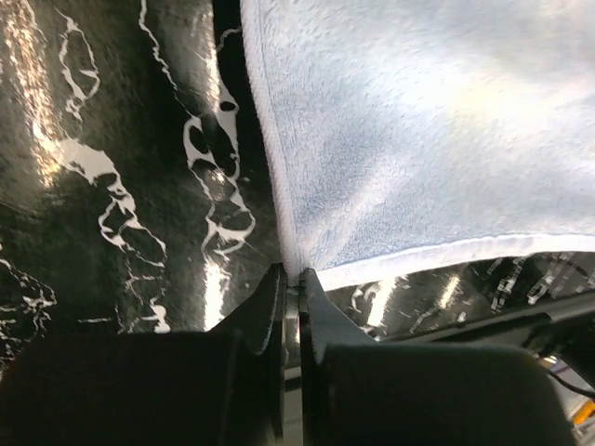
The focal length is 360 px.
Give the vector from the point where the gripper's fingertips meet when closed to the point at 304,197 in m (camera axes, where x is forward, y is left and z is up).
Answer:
(0.024, -0.005, 0.033)

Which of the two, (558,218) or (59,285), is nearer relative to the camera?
(59,285)

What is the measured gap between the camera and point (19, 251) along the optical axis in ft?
0.524

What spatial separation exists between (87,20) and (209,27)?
42 millimetres

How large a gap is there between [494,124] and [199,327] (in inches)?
7.59

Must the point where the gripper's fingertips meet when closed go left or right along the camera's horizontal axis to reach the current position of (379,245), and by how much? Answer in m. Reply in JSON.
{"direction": "right", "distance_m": 0.045}

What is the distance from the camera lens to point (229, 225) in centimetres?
19.3

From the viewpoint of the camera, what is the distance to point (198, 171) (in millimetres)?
170

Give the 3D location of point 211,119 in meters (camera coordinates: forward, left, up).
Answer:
(0.159, 0.038, 0.047)

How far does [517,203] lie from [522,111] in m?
0.057

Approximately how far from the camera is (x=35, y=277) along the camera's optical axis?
0.555 ft

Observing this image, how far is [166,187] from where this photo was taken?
6.64 inches

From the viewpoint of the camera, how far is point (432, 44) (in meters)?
0.167

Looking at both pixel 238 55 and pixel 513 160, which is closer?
pixel 238 55

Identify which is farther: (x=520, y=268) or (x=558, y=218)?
(x=520, y=268)

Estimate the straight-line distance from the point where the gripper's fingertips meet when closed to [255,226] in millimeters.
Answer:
59

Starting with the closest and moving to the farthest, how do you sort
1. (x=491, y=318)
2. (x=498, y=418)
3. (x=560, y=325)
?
(x=498, y=418) < (x=491, y=318) < (x=560, y=325)

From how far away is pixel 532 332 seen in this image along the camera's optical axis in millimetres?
431

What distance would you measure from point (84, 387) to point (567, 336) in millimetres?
590

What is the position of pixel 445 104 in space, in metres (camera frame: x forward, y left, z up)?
(0.184, -0.075, 0.062)

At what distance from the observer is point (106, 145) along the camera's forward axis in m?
0.149

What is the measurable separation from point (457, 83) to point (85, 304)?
0.222m

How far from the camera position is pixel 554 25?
18.0 cm

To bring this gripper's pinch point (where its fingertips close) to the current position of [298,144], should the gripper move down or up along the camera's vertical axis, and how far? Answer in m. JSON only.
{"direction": "up", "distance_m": 0.056}

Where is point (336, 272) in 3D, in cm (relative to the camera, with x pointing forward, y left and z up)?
(19.6, -2.0, -2.5)

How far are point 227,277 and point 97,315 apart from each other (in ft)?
0.236

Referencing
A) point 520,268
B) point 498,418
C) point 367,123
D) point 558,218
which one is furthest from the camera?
point 520,268
